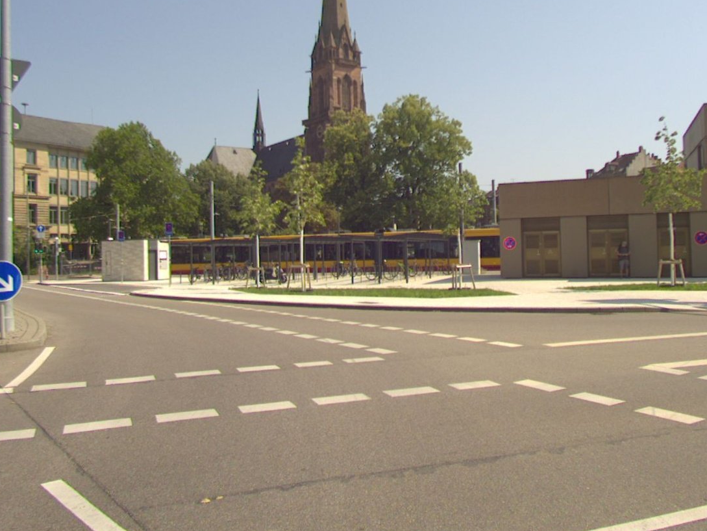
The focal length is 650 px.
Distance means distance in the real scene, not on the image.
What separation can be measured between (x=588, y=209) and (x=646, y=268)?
3613 mm

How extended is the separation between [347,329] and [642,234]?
72.3 feet

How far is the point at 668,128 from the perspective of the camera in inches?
871

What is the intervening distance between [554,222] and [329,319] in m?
20.2

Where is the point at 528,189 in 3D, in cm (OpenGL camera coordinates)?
(840, 355, -3071)

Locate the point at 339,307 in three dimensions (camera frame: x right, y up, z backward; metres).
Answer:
(-0.36, -1.07, -17.13)

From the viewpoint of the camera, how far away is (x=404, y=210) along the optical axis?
75307 millimetres

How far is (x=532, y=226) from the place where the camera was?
31.1m

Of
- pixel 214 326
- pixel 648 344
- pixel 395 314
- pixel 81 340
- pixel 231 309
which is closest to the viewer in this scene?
pixel 648 344

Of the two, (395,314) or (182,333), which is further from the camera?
(395,314)

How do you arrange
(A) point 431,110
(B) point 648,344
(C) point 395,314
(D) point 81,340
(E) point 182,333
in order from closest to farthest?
1. (B) point 648,344
2. (D) point 81,340
3. (E) point 182,333
4. (C) point 395,314
5. (A) point 431,110

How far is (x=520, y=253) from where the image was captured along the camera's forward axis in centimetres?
3103

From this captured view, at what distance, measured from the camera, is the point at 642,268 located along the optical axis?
29025 millimetres

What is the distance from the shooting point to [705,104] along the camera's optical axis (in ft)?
91.4

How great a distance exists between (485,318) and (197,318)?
6134 mm

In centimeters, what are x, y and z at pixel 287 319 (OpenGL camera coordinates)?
(-135, -108, -1356)

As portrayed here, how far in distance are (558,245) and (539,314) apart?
1748 centimetres

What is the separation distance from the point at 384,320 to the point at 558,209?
20.0 meters

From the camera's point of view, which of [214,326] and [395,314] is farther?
[395,314]

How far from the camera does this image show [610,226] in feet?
97.7

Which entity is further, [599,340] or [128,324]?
[128,324]

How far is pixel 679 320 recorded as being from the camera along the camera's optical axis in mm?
12165

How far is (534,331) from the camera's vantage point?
420 inches
